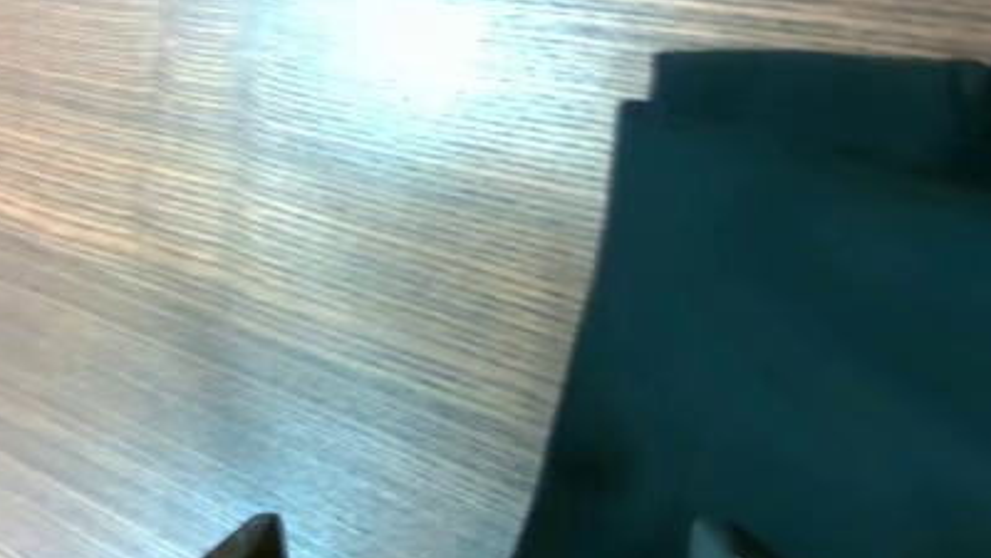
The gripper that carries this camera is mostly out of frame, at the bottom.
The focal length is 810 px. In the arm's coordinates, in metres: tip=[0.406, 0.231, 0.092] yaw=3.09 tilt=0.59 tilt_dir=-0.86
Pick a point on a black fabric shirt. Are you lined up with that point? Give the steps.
Black fabric shirt: at (942, 358)
Where the gripper would land: (685, 409)
Offset right in the image: about 0.051 m
Offset up in the image: about 0.016 m
Image right, in the arm's axes = (cos(yaw), sin(yaw)) = (cos(3.09), sin(3.09)) = (-0.999, 0.052)
Image up, in the arm's axes = (-sin(yaw), cos(yaw)) = (-0.052, -0.999)
Move = offset right * image right + offset up * image up = 0.051 * (-0.999, 0.052) + 0.016 * (-0.052, -0.999) = (-0.052, -0.013) m
New position = tip + move = (0.406, 0.231) + (-0.052, -0.013) = (0.354, 0.218) m
Length of the move = sqrt((-0.052)^2 + (-0.013)^2) = 0.054 m
Lined up (within 0.02 m)? 0.054 >= 0.02, so no
